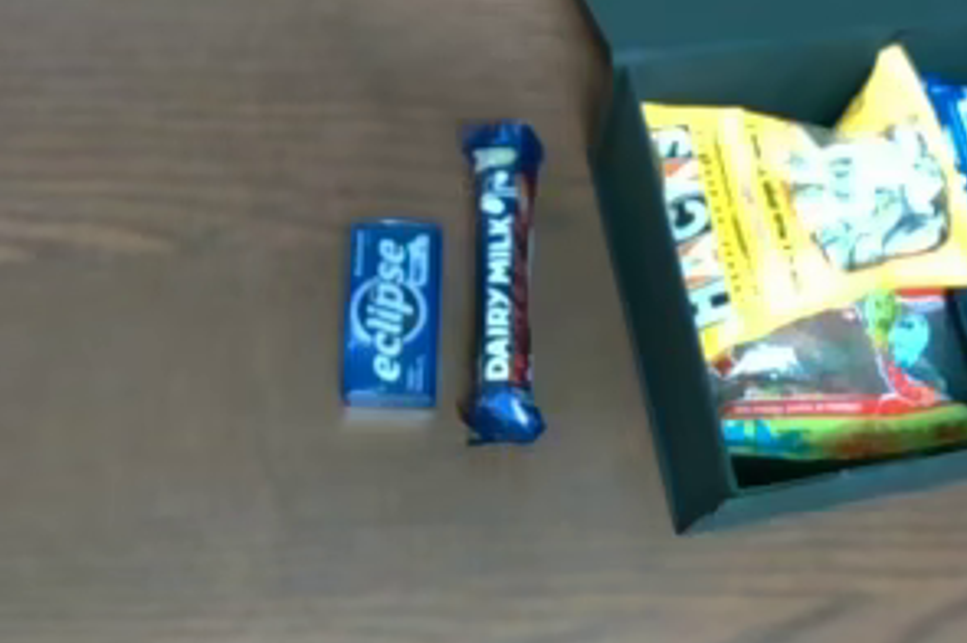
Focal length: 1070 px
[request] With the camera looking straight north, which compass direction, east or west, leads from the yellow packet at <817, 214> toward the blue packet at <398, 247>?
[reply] west
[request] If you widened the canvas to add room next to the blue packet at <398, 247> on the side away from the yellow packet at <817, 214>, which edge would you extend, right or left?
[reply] left
